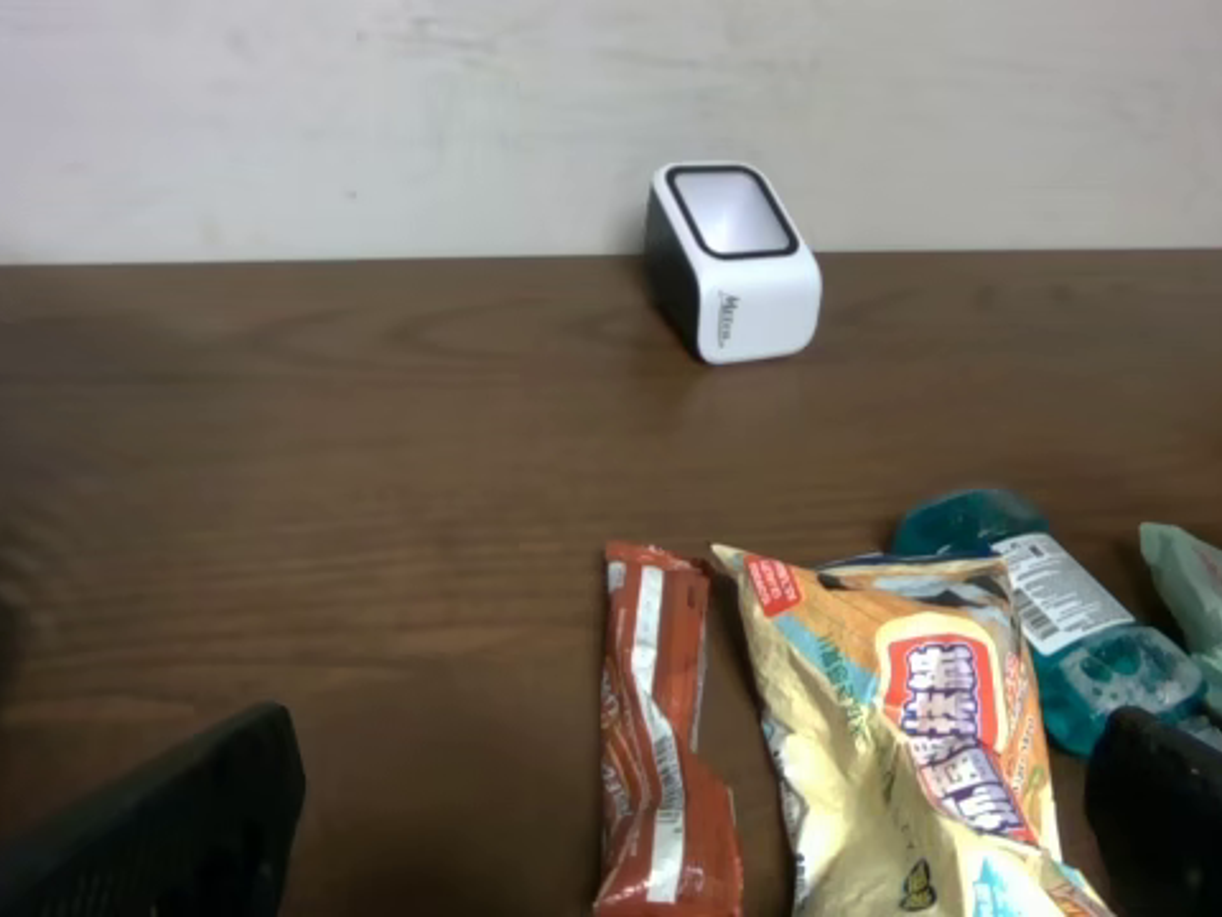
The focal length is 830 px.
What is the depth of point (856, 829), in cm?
26.9
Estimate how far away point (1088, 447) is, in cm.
52.7
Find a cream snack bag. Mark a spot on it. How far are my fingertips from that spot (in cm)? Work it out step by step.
Where the fingertips would meet: pixel (679, 752), depth ≈ 9.5 cm
Cream snack bag: pixel (889, 648), depth ≈ 29.7 cm
Ahead = object depth - fingertip depth = 29.7 - 9.5 = 20.2 cm
Right of the fingertips ≈ 7.4 cm
Down from the fingertips ≈ 3.4 cm
Straight-line distance = sqrt(ahead^2 + right^2 + down^2) = sqrt(20.2^2 + 7.4^2 + 3.4^2) = 21.8 cm
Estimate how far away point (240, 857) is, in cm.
8.8
